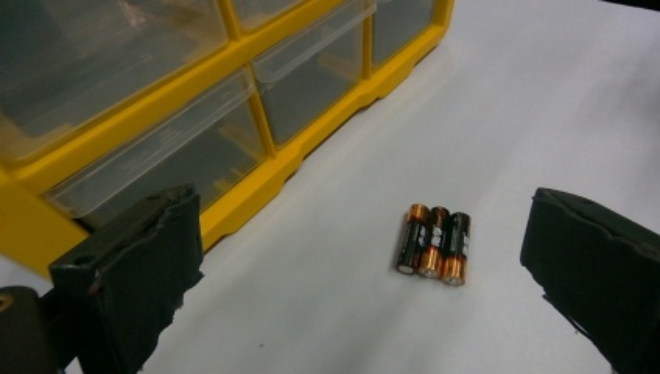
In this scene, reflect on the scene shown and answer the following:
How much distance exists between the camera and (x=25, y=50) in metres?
0.12

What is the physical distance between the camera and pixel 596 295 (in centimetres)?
6.9

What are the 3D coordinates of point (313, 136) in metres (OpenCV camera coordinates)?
(-0.012, -0.041, 0.272)

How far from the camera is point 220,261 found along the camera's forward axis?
0.23m

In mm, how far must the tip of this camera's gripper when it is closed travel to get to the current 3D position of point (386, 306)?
118

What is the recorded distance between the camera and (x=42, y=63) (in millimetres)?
125

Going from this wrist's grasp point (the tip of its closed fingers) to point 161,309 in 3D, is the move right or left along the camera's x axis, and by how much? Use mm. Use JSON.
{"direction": "left", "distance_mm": 47}

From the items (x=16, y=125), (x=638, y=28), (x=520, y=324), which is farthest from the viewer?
(x=638, y=28)

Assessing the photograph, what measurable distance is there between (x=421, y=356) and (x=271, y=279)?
0.333 ft

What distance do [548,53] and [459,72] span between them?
0.328 ft

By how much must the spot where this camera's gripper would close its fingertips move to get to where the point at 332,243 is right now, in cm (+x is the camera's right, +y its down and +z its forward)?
(-0.8, 3.3, 12.3)

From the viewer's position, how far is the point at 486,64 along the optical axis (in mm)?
348

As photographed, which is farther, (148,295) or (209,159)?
(209,159)

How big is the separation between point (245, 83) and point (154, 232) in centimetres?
14.1

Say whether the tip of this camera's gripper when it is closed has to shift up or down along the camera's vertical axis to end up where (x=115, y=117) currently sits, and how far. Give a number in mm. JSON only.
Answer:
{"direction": "up", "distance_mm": 38}

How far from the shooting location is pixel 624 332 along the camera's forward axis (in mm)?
64

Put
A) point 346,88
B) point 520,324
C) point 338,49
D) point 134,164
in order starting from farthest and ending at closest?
1. point 346,88
2. point 338,49
3. point 520,324
4. point 134,164

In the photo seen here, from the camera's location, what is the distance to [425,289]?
0.21 meters

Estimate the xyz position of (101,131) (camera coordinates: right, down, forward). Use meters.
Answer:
(-0.101, -0.024, 0.148)

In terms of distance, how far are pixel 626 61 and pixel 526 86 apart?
110mm

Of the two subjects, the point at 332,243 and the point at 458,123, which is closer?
the point at 332,243

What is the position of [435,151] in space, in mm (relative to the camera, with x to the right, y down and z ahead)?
(89, -29, 281)

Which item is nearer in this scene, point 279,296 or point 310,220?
point 279,296

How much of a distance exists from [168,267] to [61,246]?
0.374 ft

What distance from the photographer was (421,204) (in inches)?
9.21

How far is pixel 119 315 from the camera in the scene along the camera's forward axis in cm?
6.0
